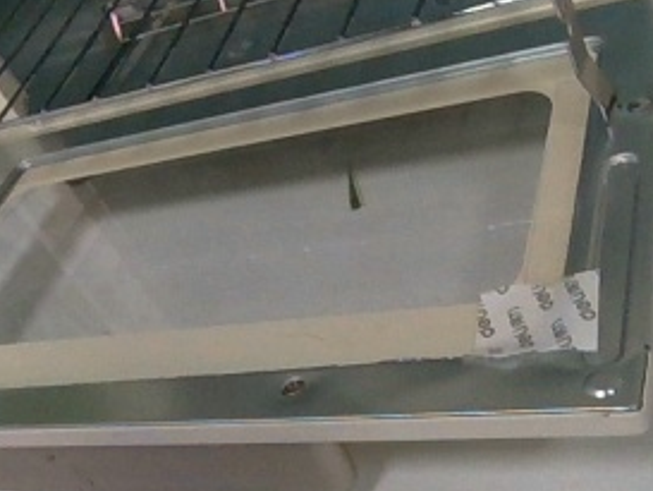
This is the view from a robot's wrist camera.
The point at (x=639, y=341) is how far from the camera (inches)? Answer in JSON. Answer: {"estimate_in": 7.9}
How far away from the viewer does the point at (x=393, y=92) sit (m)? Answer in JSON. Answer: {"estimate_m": 0.324}
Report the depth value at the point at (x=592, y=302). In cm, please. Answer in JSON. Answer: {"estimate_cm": 21.3}
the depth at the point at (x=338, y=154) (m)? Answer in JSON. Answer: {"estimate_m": 0.381}
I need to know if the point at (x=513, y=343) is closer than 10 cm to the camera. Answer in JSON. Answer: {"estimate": false}
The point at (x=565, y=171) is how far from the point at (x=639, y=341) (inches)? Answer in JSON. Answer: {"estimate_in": 2.7}
